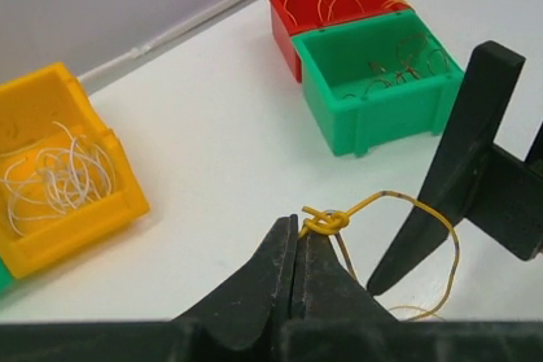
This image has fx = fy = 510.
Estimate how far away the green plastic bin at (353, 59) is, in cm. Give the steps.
Physical span ≈ 13.4 cm
Opposite edges: (368, 18), (396, 138)
Span in the image = √((396 - 368)² + (138 - 18)²) = 123 px
Depth = focal length × physical span / span in the image = 510 × 13.4 / 123 = 55.6 cm
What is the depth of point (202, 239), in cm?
46.2
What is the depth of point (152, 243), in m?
0.459
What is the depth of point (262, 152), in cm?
52.8
